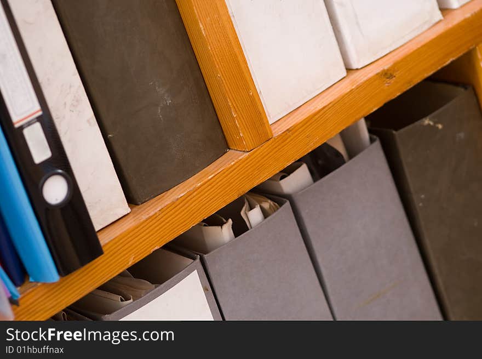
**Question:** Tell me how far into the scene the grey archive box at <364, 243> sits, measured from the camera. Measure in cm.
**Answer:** It's 102.6 cm away.

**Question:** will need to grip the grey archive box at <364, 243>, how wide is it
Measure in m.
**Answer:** About 0.108 m, judging by the image.

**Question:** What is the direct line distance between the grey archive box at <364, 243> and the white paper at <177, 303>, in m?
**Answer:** I'd say 0.232 m.

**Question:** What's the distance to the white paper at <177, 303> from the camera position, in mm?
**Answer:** 901 mm.

